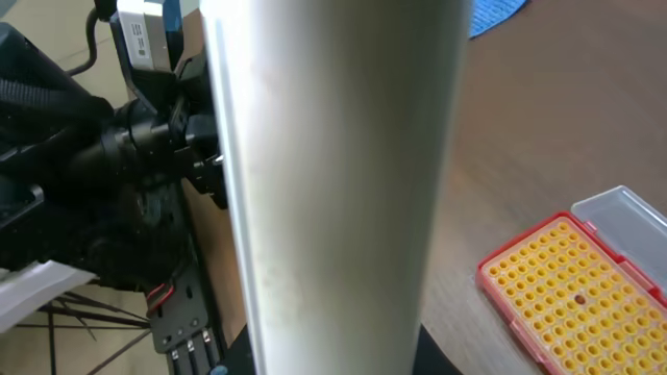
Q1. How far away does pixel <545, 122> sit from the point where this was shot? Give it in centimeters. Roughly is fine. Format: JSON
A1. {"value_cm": 36}

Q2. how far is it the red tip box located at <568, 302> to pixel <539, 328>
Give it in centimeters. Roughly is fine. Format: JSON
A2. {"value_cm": 3}

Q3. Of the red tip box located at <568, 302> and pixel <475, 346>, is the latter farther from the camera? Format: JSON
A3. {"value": false}

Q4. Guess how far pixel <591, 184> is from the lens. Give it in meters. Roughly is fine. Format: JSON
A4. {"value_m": 0.32}

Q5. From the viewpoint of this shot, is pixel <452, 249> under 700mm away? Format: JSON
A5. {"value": true}

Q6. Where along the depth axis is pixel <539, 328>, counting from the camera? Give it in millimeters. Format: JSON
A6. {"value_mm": 241}

